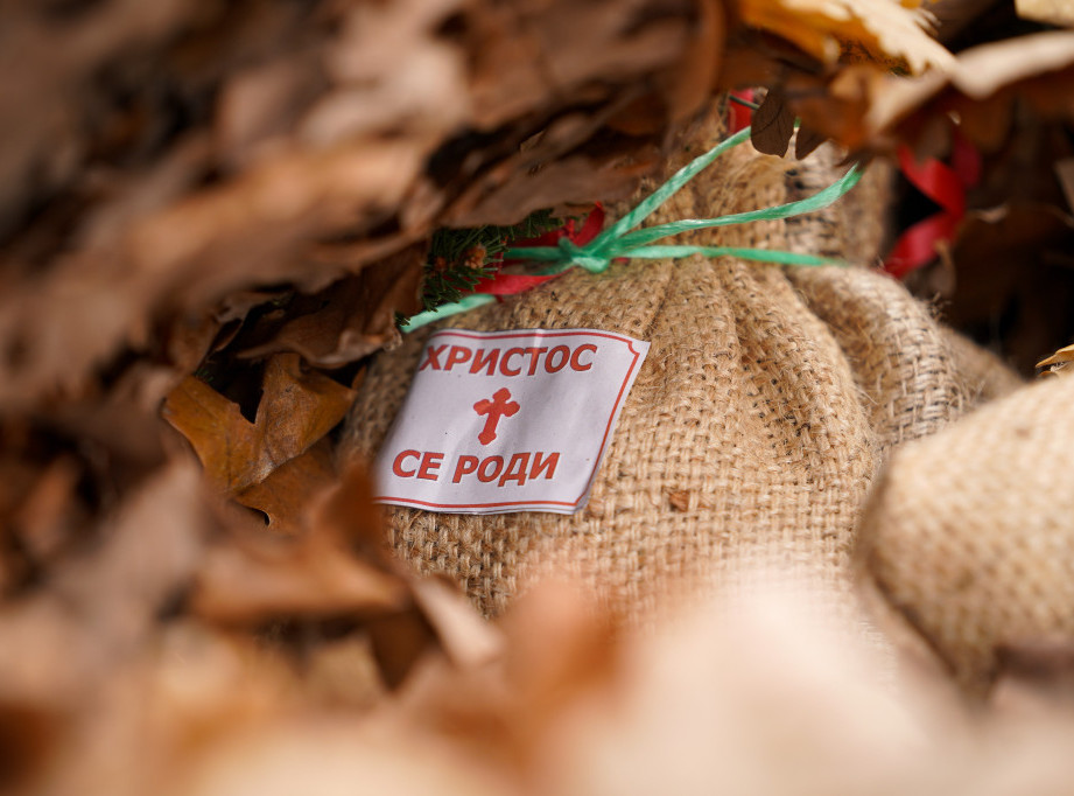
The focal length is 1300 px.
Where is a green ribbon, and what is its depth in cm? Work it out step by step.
Location: (647, 236)
Edges: (402, 327), (861, 176)
Span in the image = √((861 − 402)² + (327 − 176)²) = 483 px
Physical span ≈ 10.0 cm
Distance from the camera = focal length × physical span ÷ span in the image = 1300 × 10.0 ÷ 483 = 26.9 cm
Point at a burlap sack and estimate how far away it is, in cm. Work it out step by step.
Location: (713, 404)
Edges: (423, 572), (904, 292)
Span in the image = √((904 − 423)² + (572 − 292)²) = 557 px
Physical span ≈ 10.8 cm
Distance from the camera = focal length × physical span ÷ span in the image = 1300 × 10.8 ÷ 557 = 25.2 cm
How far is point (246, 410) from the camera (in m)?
0.245
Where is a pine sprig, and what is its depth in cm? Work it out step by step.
Location: (472, 256)
Edges: (422, 286), (549, 211)
Span in the image = √((549 − 422)² + (286 − 211)²) = 147 px
Physical span ≈ 2.9 cm
Distance from the camera = focal length × physical span ÷ span in the image = 1300 × 2.9 ÷ 147 = 25.6 cm
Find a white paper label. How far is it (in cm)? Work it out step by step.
Location: (507, 420)
Edges: (377, 479), (647, 350)
Span in the image = √((647 − 377)² + (479 − 350)²) = 299 px
Physical span ≈ 5.9 cm
Distance from the camera = focal length × physical span ÷ span in the image = 1300 × 5.9 ÷ 299 = 25.7 cm
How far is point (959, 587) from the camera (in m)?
0.174
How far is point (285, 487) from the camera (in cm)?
25.2
